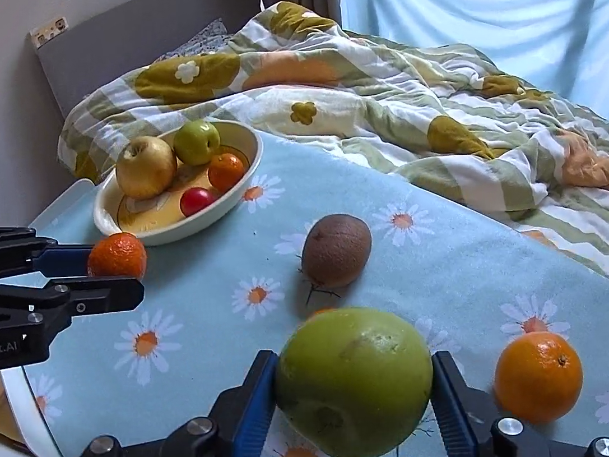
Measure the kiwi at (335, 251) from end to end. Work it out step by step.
True span ≈ 5.9 cm
Edge pixels: (327, 288), (345, 214)
Span in pixels = √((345 − 327)² + (288 − 214)²) = 76 px
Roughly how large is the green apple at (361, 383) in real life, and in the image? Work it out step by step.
True span ≈ 5.0 cm
Edge pixels: (295, 332), (416, 426)
Span in pixels = √((416 − 295)² + (426 − 332)²) = 153 px
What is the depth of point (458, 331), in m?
0.237
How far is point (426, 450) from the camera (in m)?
0.188
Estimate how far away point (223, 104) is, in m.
0.767
